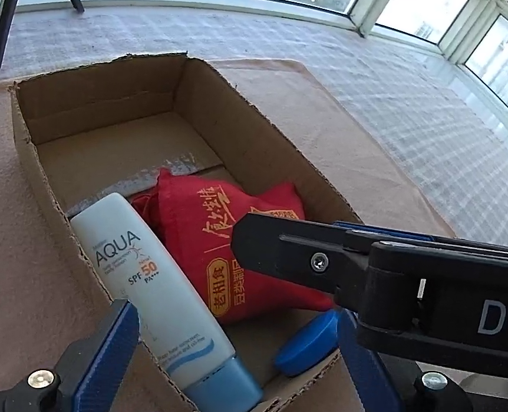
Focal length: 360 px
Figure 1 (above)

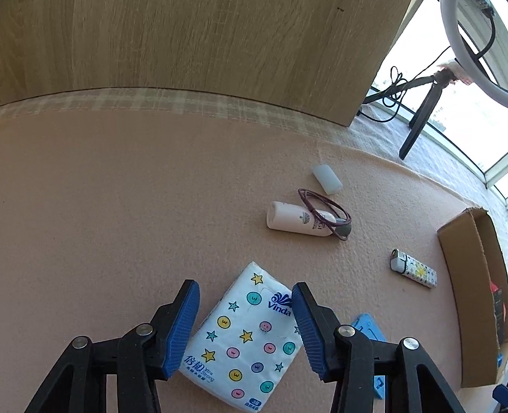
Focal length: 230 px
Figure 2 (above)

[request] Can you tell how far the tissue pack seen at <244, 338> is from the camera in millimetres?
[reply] It's about 104 mm away.
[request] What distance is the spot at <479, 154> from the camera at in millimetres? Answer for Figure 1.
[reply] Depth: 692 mm.
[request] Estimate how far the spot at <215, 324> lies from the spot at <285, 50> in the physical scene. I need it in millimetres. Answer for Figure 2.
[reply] Around 270 mm, point to point.
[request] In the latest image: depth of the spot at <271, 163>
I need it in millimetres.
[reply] I'd say 212 mm.
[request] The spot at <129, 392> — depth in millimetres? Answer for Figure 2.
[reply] Close to 41 mm.
